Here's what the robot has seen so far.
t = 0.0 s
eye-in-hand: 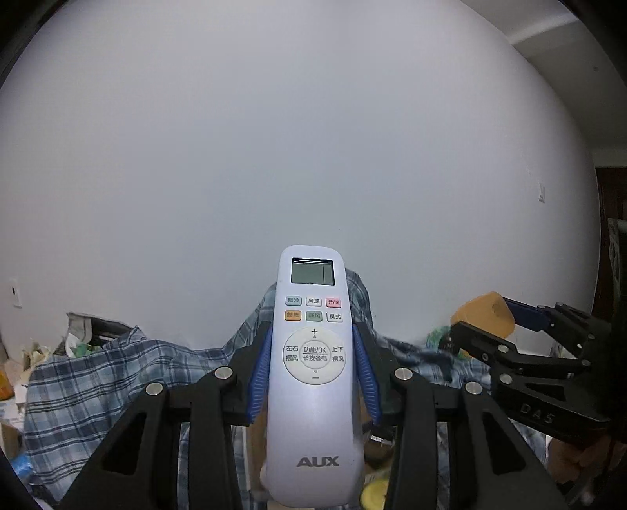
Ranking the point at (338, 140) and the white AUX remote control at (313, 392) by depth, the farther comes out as the point at (338, 140).
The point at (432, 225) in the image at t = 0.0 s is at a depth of 0.57 meters.
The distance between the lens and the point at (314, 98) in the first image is 0.45 meters.
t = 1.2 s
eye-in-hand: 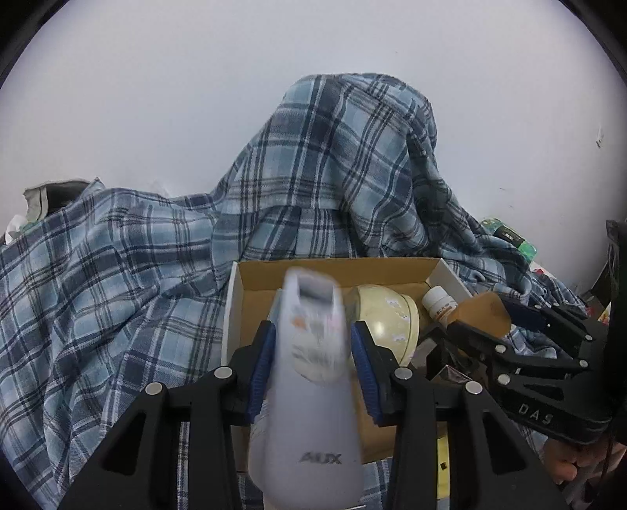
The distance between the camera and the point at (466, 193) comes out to 0.42 meters.
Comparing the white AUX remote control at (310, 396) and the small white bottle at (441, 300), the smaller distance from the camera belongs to the white AUX remote control.
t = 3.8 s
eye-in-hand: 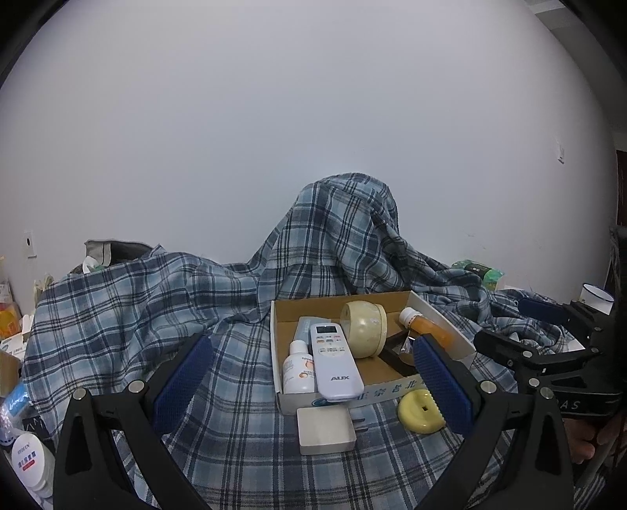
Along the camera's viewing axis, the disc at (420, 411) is 0.20 meters out.
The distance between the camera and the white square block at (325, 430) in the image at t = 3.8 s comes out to 0.17 meters.
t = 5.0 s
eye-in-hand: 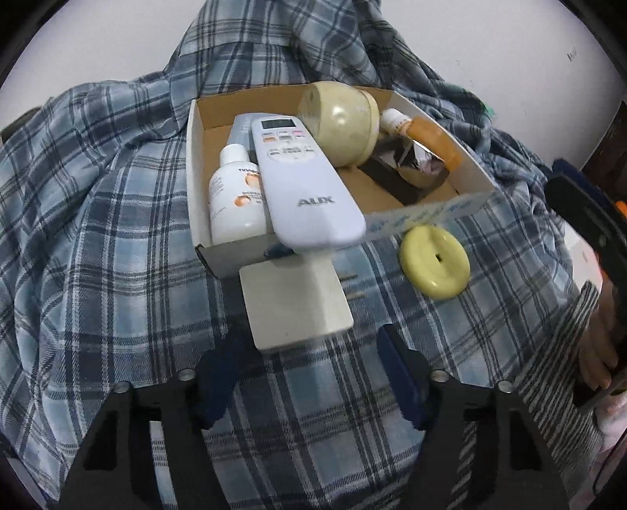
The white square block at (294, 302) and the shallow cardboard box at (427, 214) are 0.11 meters apart.
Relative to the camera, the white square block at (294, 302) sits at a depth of 0.12 meters.
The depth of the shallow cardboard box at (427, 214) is 0.15 meters.
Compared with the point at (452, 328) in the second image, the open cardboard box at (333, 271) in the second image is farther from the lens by 0.10 meters.
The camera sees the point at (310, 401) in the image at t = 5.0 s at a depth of 0.11 meters.
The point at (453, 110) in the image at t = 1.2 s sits 0.30 meters from the camera.
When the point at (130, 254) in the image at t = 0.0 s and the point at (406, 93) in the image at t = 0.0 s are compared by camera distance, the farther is the point at (406, 93) in the image at t = 0.0 s.
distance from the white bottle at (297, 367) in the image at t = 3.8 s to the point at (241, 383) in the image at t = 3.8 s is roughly 0.08 meters
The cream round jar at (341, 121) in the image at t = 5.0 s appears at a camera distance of 0.14 meters.
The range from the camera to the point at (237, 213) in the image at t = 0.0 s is 0.45 meters.
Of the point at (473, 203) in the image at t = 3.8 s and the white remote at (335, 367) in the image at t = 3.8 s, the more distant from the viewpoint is the point at (473, 203) in the image at t = 3.8 s.
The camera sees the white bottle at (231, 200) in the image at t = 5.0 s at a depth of 0.12 meters.
